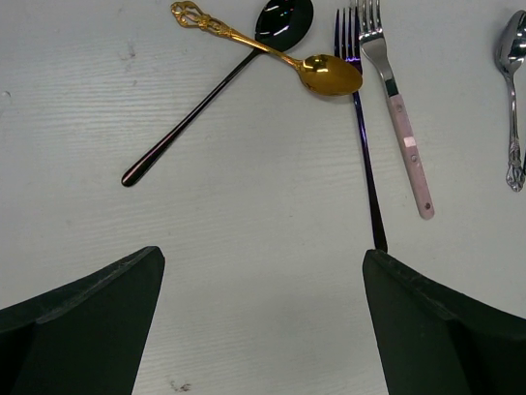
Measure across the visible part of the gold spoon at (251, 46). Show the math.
Physical size ≈ 15.7 cm
Edges: (175, 17), (358, 87)
Size in pixels = √((358 - 175)² + (87 - 17)²) = 196 px
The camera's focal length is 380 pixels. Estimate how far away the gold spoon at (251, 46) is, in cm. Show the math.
Distance from the camera = focal length · physical size / size in pixels = 380 · 15.7 / 196 = 30.4 cm
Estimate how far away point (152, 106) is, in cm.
29.8
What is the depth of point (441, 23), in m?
0.342
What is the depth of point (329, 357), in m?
0.337
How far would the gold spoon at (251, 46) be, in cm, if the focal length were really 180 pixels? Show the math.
Distance from the camera = focal length · physical size / size in pixels = 180 · 15.7 / 196 = 14.4 cm
